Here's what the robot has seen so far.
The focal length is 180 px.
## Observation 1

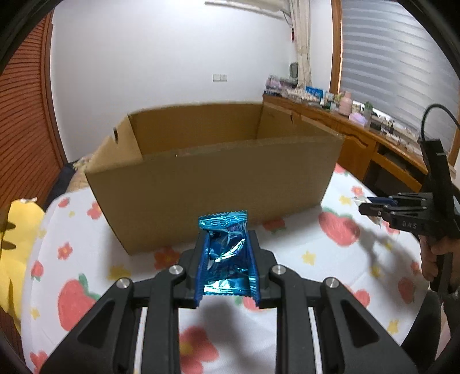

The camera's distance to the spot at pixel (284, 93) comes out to 61 inches.
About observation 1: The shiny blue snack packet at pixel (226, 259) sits 4 inches from the camera.
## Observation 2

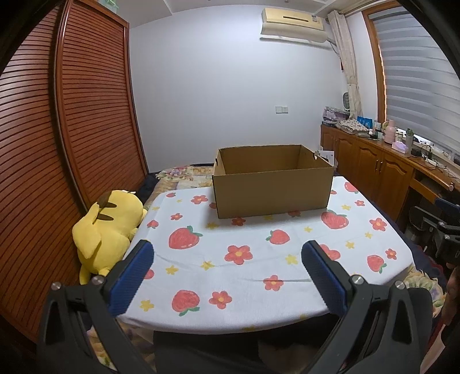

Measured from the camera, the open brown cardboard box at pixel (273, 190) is 14 inches away.
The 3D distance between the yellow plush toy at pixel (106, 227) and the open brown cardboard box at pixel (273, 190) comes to 22 inches.
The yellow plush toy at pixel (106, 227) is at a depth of 20 inches.
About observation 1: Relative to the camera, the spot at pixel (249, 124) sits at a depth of 14 inches.
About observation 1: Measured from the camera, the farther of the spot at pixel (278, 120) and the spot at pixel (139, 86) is the spot at pixel (139, 86).
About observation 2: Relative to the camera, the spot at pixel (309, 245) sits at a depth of 4 inches.
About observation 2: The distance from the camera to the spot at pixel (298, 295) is 8 inches.
